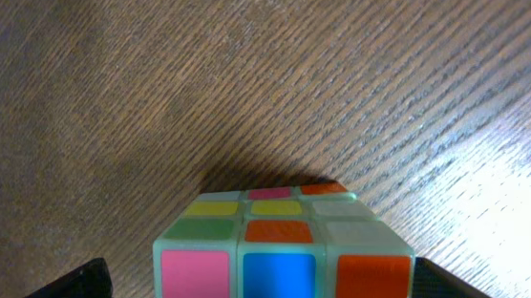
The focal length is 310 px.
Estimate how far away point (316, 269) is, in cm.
6.4
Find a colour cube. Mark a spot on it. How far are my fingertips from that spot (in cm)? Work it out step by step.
Where the fingertips would meet: at (250, 276), depth ~ 9.5 cm
Colour cube: at (280, 258), depth ~ 6.5 cm
Forward = object depth - fingertip depth = 6.5 - 9.5 = -3.0 cm
Right of the fingertips ~ 0.6 cm
Down from the fingertips ~ -1.5 cm
Straight-line distance = sqrt(forward**2 + right**2 + down**2) = sqrt((-3.0)**2 + 0.6**2 + (-1.5)**2) = 3.4 cm
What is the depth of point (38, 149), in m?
0.126
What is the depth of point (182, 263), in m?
0.066
